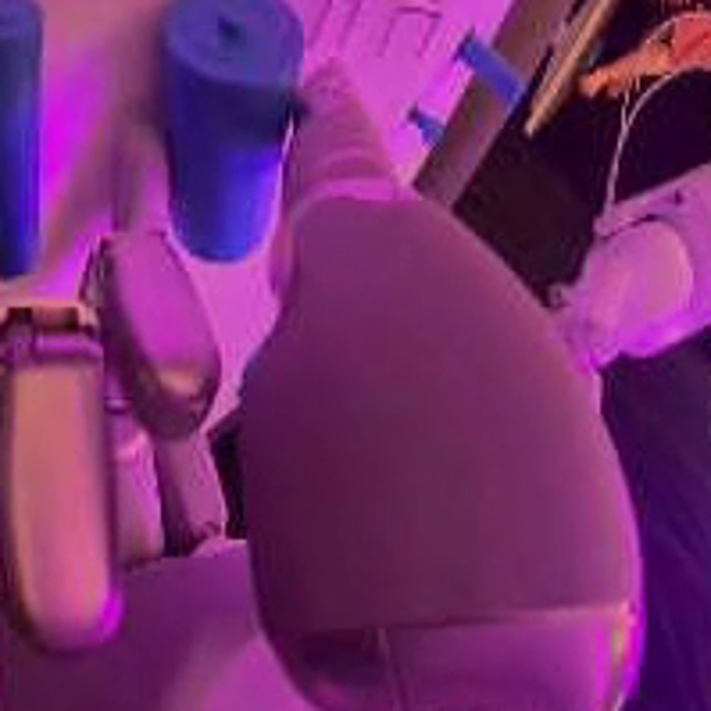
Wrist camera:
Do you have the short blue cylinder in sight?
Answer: Yes.
